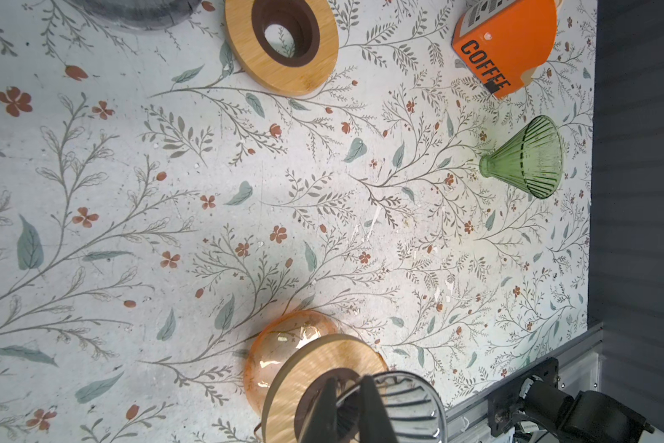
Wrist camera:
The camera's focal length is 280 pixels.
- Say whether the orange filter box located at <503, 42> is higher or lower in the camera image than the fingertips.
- Higher
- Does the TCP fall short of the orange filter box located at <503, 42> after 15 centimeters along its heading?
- Yep
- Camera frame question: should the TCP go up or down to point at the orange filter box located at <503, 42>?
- Up
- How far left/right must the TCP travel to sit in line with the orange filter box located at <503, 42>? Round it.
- 19 centimeters right
